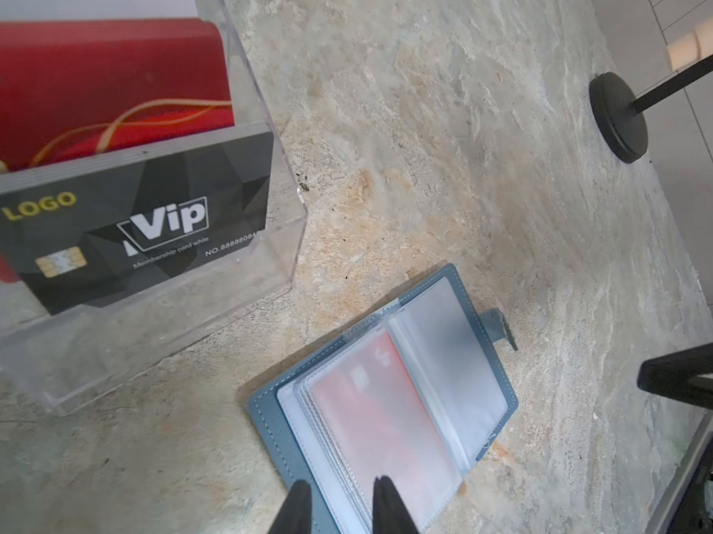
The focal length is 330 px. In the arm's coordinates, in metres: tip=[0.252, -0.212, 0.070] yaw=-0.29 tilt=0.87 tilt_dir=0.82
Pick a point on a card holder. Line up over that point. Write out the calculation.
Card holder: at (264, 408)
Where the gripper would land: (271, 468)
Error right in the image ≈ -0.005 m
Error up in the image ≈ 0.024 m
Image right, in the arm's axes = (cos(yaw), sin(yaw)) = (cos(-0.29), sin(-0.29)) = (0.958, -0.286)
Image up, in the arm's axes = (-sin(yaw), cos(yaw)) = (0.286, 0.958)
Move = error right × image right + error up × image up = -0.005 × (0.958, -0.286) + 0.024 × (0.286, 0.958) = (0.002, 0.024) m
Goal = tip + move = (0.252, -0.212) + (0.002, 0.024) = (0.254, -0.188) m
Distance to move = √(0.002² + 0.024²) = 0.024 m
Lined up before the move (within 0.02 m)? 0.024 ≥ 0.02, so no
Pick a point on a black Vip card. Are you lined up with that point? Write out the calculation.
Black Vip card: at (150, 230)
Where the gripper would land: (271, 468)
Error right in the image ≈ -0.057 m
Error up in the image ≈ 0.079 m
Image right, in the arm's axes = (cos(yaw), sin(yaw)) = (cos(-0.29), sin(-0.29)) = (0.958, -0.286)
Image up, in the arm's axes = (-sin(yaw), cos(yaw)) = (0.286, 0.958)
Move = error right × image right + error up × image up = -0.057 × (0.958, -0.286) + 0.079 × (0.286, 0.958) = (-0.032, 0.092) m
Goal = tip + move = (0.252, -0.212) + (-0.032, 0.092) = (0.220, -0.120) m
Distance to move = √((-0.032)² + 0.092²) = 0.097 m
Lined up (within 0.02 m)? 0.097 ≥ 0.02, so no
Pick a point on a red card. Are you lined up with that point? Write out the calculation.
Red card: at (376, 415)
Where the gripper would land: (271, 468)
Error right in the image ≈ 0.048 m
Error up in the image ≈ 0.020 m
Image right, in the arm's axes = (cos(yaw), sin(yaw)) = (cos(-0.29), sin(-0.29)) = (0.958, -0.286)
Image up, in the arm's axes = (-sin(yaw), cos(yaw)) = (0.286, 0.958)
Move = error right × image right + error up × image up = 0.048 × (0.958, -0.286) + 0.020 × (0.286, 0.958) = (0.052, 0.005) m
Goal = tip + move = (0.252, -0.212) + (0.052, 0.005) = (0.304, -0.207) m
Distance to move = √(0.052² + 0.005²) = 0.052 m
Lined up (within 0.02 m)? 0.052 ≥ 0.02, so no
